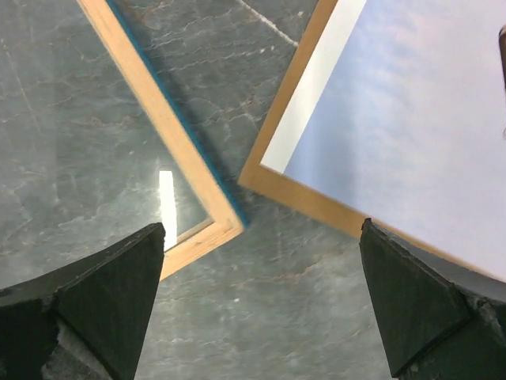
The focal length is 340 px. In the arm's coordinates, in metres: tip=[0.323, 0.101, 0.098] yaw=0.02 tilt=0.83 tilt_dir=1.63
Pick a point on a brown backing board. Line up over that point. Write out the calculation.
Brown backing board: pixel (270, 184)
Where the gripper would land: (269, 208)
Gap right in the picture ≈ 0.001 m
Gap up in the picture ≈ 0.018 m
Picture right, in the arm's axes = (cos(yaw), sin(yaw)) = (cos(0.02), sin(0.02)) = (1.000, 0.020)
Picture up, in the arm's axes = (-sin(yaw), cos(yaw)) = (-0.020, 1.000)
Move = gap right × picture right + gap up × picture up = 0.001 × (1.000, 0.020) + 0.018 × (-0.020, 1.000) = (0.001, 0.018) m
New position = tip + move = (0.323, 0.101) + (0.001, 0.018) = (0.324, 0.119) m
Length of the move = √(0.001² + 0.018²) = 0.018 m
Lined up before moving (within 0.02 m)? 0.018 < 0.02, so yes
